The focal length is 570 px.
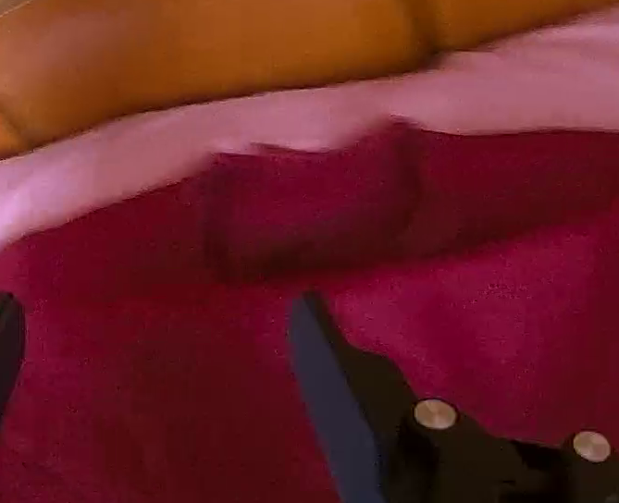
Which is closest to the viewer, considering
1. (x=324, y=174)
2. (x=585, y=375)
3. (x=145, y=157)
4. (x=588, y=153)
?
(x=585, y=375)

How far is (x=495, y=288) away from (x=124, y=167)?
0.902ft

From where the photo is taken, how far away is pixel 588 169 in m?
0.23

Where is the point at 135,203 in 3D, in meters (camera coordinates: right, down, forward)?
(-0.103, -0.028, 0.331)

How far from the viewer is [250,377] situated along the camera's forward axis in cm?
23.0

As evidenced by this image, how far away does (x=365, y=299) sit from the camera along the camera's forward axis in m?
0.23

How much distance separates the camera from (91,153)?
1.347 feet

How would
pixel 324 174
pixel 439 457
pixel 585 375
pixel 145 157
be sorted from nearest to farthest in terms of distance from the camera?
pixel 439 457 → pixel 585 375 → pixel 324 174 → pixel 145 157

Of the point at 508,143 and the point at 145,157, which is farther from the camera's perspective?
the point at 145,157

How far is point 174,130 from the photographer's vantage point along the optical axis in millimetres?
384

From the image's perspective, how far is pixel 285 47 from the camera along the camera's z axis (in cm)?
45.1

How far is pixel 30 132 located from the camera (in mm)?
546

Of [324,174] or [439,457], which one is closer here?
[439,457]

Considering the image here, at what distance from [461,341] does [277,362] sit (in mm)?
73

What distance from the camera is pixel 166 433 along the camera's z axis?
0.747 feet

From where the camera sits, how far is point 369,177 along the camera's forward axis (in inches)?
11.34

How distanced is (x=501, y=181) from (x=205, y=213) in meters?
0.16

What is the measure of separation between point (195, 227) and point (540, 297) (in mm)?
187

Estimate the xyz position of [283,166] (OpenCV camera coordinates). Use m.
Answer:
(-0.014, -0.046, 0.312)

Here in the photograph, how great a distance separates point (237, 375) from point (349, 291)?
0.06 metres

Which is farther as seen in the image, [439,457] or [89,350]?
[89,350]

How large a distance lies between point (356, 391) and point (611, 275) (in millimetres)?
153

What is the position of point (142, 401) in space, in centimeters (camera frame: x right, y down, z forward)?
(-7.0, 6.7, 23.9)
